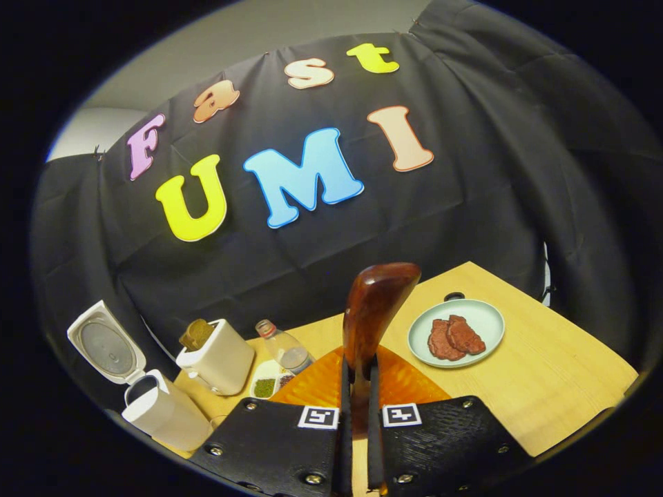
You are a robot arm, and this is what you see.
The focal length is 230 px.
I'd like the distance from the camera to the surface at (391,409). Answer in millimeters.
61 mm.
How far is the surface at (338,179) from me, looking through this camera in millimeters?
701 mm.
is the surface at (359,343) further away than 40 mm from cam
Yes.
Tell me the distance from the viewpoint to the surface at (286,183). Answer in millimeters.
715 mm.
